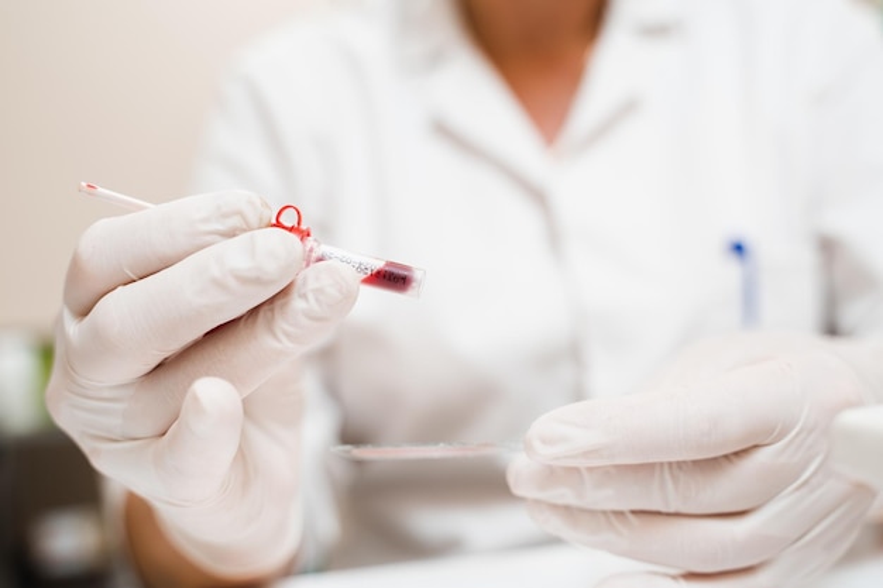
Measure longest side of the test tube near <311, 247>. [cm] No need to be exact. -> 15 cm
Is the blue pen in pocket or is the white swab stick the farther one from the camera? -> The blue pen in pocket
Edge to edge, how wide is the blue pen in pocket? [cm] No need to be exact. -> 1 cm
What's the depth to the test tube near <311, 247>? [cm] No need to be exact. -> 55 cm
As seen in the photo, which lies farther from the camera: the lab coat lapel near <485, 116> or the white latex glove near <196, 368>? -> The lab coat lapel
